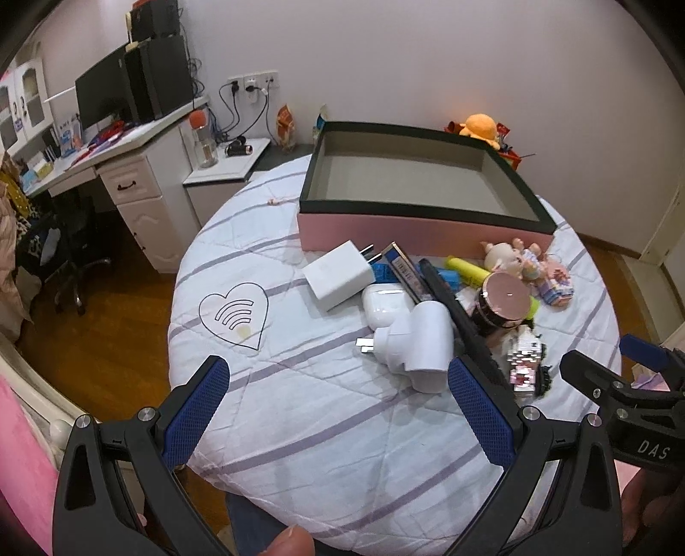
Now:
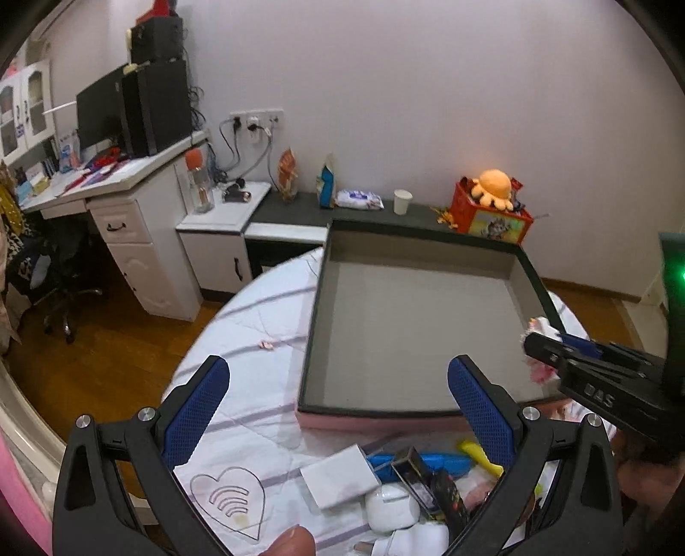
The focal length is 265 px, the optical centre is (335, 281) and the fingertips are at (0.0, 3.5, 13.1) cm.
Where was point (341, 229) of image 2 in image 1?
[333, 130]
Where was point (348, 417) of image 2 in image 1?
[344, 214]
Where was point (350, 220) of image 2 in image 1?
[339, 122]
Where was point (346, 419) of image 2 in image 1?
[342, 217]
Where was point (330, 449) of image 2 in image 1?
[328, 252]
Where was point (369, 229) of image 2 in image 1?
[360, 129]
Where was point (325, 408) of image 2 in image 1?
[320, 204]
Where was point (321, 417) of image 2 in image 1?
[321, 218]
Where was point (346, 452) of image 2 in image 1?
[341, 247]
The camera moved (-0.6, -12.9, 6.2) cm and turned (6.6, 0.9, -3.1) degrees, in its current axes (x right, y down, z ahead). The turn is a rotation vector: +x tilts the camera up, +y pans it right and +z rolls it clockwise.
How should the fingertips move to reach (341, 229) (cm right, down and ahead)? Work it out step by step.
Match in image 1: (333, 130)
Lens distortion: too large to triangulate
Depth by eye ≈ 33.1 cm
Right of the camera = (x - centre x) × depth / focal length = (341 - 335) × 33.1 / 265 = 0.7 cm
Down from the camera = (y - centre y) × depth / focal length = (229 - 281) × 33.1 / 265 = -6.5 cm
From the fingertips = (right, down, depth) - fingertips = (0.7, -6.5, 33.1) - (0.0, 3.5, 13.1) = (0.7, -10.0, 20.0) cm
Between the fingers? no
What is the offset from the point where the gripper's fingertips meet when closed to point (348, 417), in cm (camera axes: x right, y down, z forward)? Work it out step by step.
Match in image 1: (344, 214)
Lens distortion: too large to triangulate
Depth by eye ≈ 16.9 cm
Right of the camera ≈ 0.9 cm
Down from the camera ≈ 9.6 cm
From the fingertips = (right, down, depth) - fingertips = (0.9, 9.6, 16.9) - (0.0, 3.5, 13.1) = (0.9, 6.1, 3.8) cm
Between the fingers? no
